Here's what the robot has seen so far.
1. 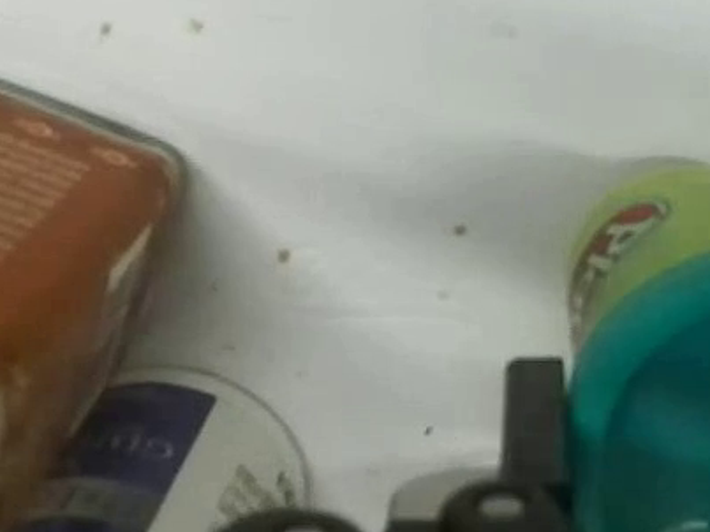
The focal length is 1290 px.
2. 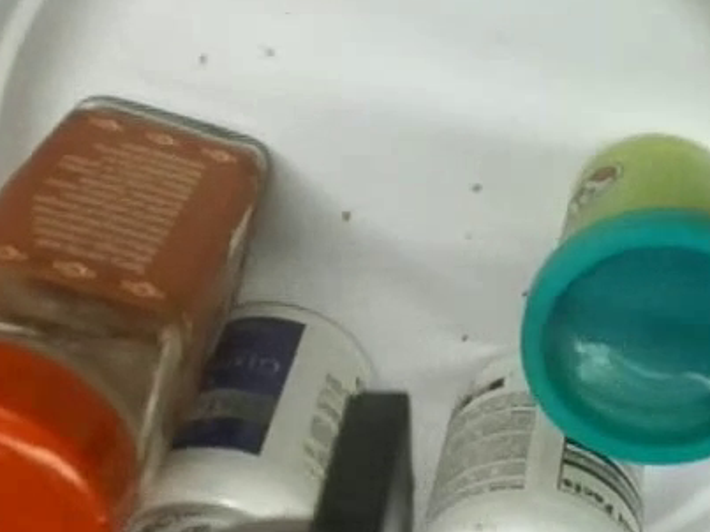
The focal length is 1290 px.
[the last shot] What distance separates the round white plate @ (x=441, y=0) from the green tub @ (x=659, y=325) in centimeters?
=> 8.1
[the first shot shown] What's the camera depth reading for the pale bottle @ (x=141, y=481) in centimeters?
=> 19.7
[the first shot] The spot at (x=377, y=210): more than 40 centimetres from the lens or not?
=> no
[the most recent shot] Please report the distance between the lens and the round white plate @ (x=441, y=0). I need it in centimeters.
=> 25.9
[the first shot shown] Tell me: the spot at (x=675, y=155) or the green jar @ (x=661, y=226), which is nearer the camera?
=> green jar @ (x=661, y=226)
